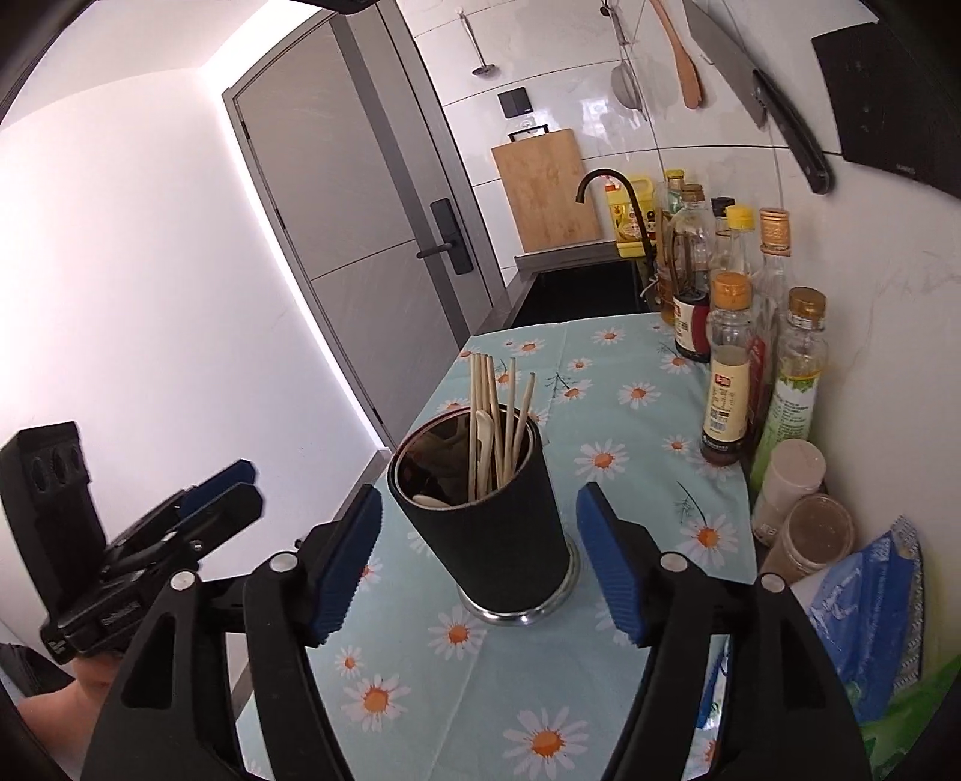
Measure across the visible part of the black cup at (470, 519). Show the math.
Physical span ≈ 9.2 cm
Edges: (419, 533), (554, 497)
Span in pixels = √((554 - 419)² + (533 - 497)²) = 140 px
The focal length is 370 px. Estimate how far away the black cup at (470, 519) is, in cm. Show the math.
Depth = focal length × physical span / span in pixels = 370 × 9.2 / 140 = 24.3 cm
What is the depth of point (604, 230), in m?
0.99
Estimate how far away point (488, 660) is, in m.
0.25
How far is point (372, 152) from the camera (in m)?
1.05
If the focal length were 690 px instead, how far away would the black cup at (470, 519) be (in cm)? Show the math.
Depth = focal length × physical span / span in pixels = 690 × 9.2 / 140 = 45.3 cm
